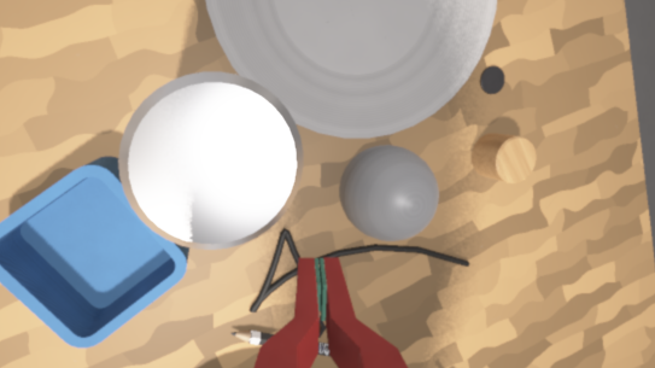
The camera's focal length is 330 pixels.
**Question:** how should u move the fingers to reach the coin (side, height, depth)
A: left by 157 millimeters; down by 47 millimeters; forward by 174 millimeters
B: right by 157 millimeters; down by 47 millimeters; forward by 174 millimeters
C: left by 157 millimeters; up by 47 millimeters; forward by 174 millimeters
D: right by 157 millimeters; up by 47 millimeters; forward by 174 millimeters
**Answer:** D

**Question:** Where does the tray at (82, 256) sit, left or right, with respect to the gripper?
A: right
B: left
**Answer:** B

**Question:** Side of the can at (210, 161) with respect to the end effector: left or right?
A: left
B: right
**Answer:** A

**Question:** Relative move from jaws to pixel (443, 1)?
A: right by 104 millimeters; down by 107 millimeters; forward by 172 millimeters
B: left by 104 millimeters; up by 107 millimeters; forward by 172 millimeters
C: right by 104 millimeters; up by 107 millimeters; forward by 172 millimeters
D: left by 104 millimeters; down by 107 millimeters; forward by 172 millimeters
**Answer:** C

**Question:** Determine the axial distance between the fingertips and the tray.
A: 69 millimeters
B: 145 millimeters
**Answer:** A

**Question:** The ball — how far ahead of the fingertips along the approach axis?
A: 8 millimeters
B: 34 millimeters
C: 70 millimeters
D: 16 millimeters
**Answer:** C

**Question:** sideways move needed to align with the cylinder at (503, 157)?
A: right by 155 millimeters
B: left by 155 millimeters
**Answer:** A

